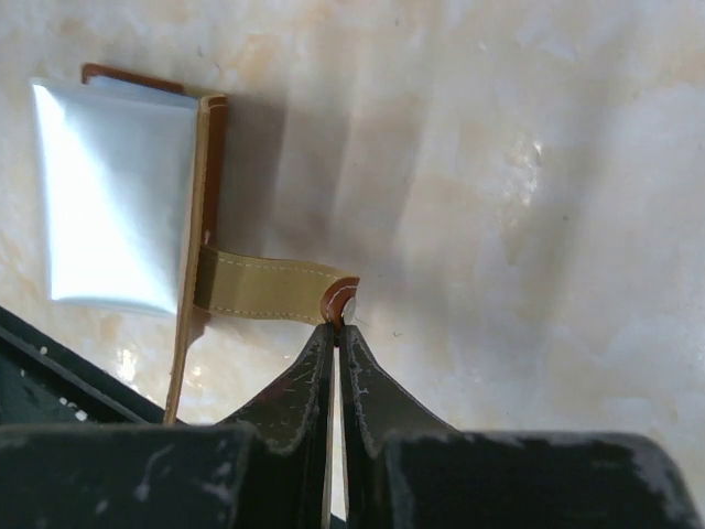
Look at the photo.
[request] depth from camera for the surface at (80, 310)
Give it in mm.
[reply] 271 millimetres
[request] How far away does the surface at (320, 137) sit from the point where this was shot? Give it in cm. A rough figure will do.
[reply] 18 centimetres
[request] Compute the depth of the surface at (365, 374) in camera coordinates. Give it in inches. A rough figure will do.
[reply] 4 inches
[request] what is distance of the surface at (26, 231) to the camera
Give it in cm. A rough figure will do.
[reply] 28 centimetres
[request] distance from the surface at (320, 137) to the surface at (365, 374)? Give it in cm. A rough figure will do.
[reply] 10 centimetres
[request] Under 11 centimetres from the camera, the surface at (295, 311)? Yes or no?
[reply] no
